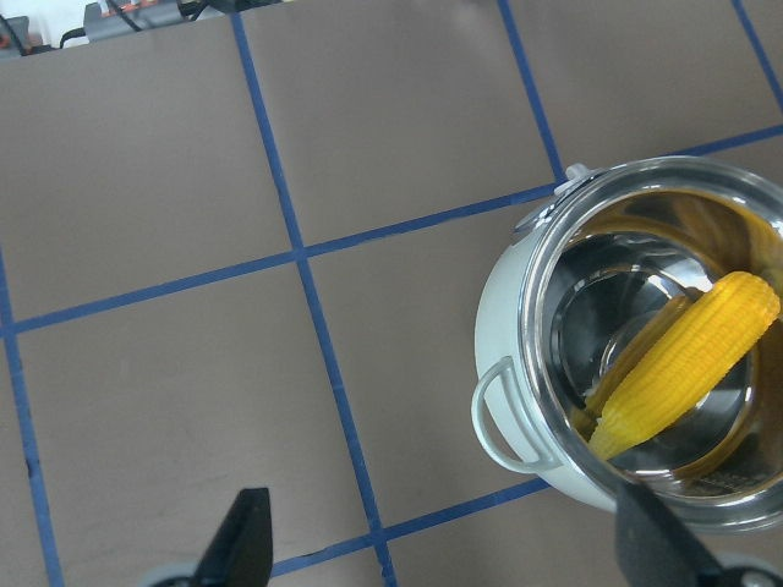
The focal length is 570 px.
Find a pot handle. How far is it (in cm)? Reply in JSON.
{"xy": [502, 369], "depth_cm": 35.5}
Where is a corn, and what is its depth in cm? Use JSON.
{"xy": [722, 327], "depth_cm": 39.9}
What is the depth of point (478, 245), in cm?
49.5
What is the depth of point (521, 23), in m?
0.538
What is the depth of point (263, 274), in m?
0.476
